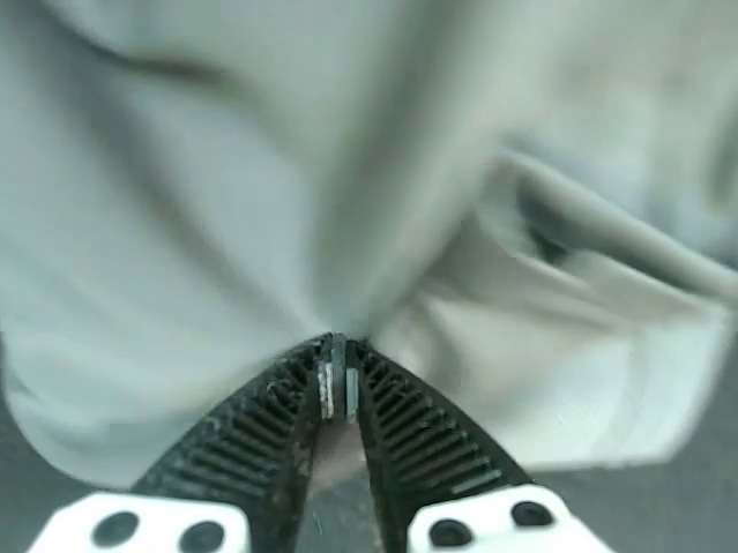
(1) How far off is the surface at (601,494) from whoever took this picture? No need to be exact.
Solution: 19 cm
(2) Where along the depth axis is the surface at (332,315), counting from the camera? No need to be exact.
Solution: 14 cm
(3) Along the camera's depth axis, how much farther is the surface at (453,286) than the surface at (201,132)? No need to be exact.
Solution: 2 cm
